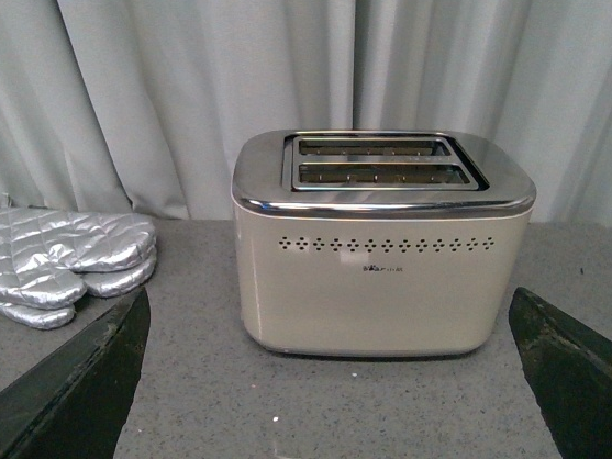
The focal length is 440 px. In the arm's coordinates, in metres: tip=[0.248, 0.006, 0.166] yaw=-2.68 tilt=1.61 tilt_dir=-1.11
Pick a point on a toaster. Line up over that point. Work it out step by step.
Toaster: pixel (384, 252)
Going straight down, the gripper lands: below the image
Gap right in the image: about 0.065 m
Gap up in the image: about 0.205 m
Image right, in the arm's axes = (cos(yaw), sin(yaw)) = (cos(-2.68), sin(-2.68)) = (-0.895, -0.445)
Image up, in the arm's axes = (-sin(yaw), cos(yaw)) = (0.445, -0.895)
Move = gap right * image right + gap up * image up = 0.065 * (-0.895, -0.445) + 0.205 * (0.445, -0.895) = (0.033, -0.212) m
New position = tip + move = (0.248, 0.006) + (0.033, -0.212) = (0.281, -0.206) m
Length of the move = sqrt(0.033^2 + (-0.212)^2) = 0.215 m
Lined up before the move (within 0.02 m)? 0.215 >= 0.02, so no
